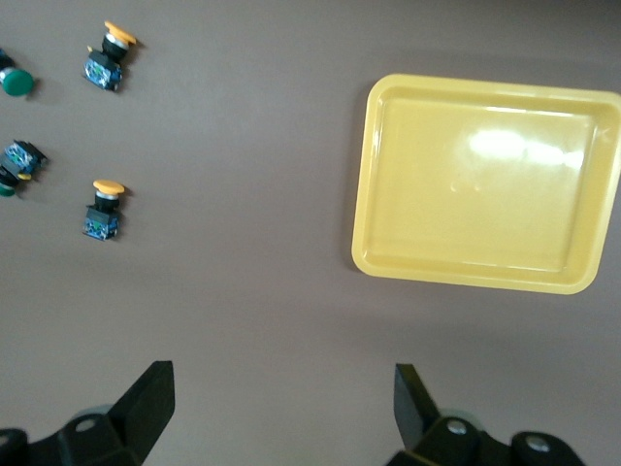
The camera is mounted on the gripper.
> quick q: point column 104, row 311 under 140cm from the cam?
Yes.
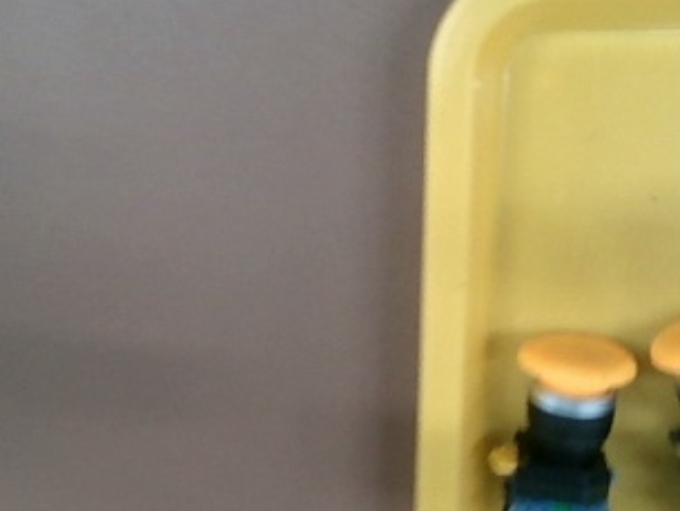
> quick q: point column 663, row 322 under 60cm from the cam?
Yes.
